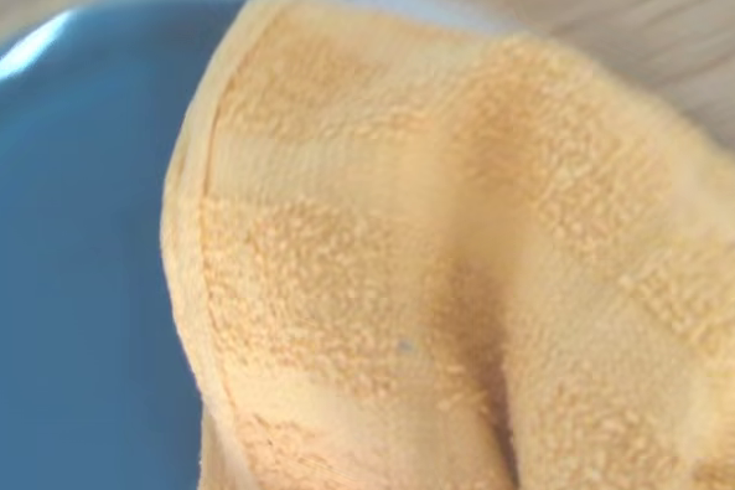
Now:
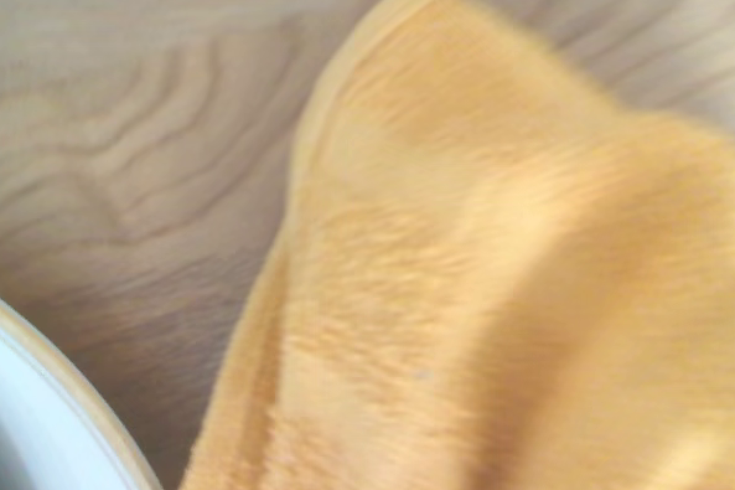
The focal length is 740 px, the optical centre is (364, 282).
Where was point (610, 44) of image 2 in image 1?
out of view
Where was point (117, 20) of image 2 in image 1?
out of view
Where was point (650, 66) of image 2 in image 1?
out of view
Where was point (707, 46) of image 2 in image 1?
out of view
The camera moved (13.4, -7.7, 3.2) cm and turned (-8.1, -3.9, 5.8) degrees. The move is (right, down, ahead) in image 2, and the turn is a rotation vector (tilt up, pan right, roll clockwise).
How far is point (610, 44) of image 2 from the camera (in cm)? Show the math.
In image 1: out of view, so can't triangulate
Depth ≈ 18.9 cm
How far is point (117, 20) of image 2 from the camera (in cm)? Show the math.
In image 1: out of view, so can't triangulate
Depth ≈ 18.3 cm
